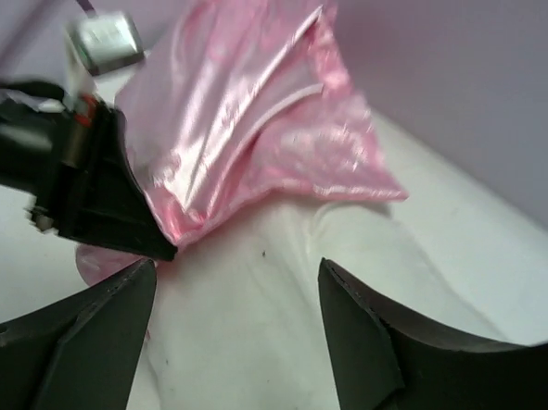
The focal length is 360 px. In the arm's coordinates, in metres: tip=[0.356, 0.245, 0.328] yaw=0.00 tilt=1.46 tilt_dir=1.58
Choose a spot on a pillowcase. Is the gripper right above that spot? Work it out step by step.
Pillowcase: at (251, 121)
Where the gripper would land: (263, 390)
Offset right in the image ≈ 0.000 m
Offset up in the image ≈ 0.197 m
Image right, in the arm's axes = (cos(yaw), sin(yaw)) = (cos(0.00), sin(0.00)) = (1.000, 0.000)
Image up, in the arm's axes = (-sin(yaw), cos(yaw)) = (0.000, 1.000)
Move = offset right × image right + offset up × image up = 0.000 × (1.000, 0.000) + 0.197 × (0.000, 1.000) = (0.000, 0.197) m
Goal = tip + move = (0.356, 0.245) + (0.000, 0.197) = (0.356, 0.442) m
Length of the move = √(0.000² + 0.197²) = 0.197 m
Lined up (within 0.02 m)? 0.197 ≥ 0.02, so no
